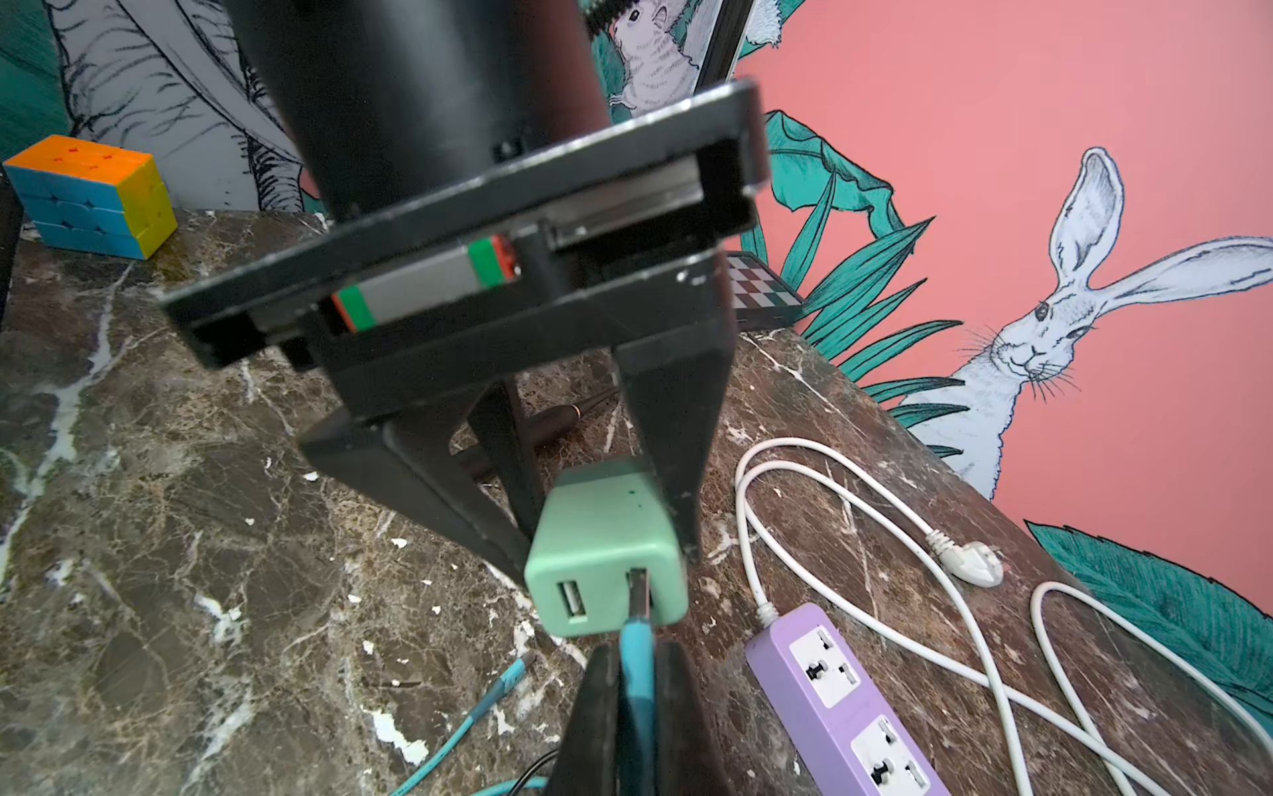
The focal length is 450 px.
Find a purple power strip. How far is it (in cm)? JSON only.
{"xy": [859, 753], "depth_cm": 23.1}
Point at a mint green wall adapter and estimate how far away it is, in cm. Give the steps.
Position in the image: (603, 534)
Edge pixels: (528, 556), (675, 537)
Span in the image = sqrt((675 - 528)^2 + (556 - 537)^2) = 148 px
True span: about 3.8 cm
Depth = focal length * true span / span in the image = 450 * 3.8 / 148 = 11.6 cm
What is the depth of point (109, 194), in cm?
31.0
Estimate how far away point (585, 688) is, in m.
0.079
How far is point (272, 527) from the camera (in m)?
0.246
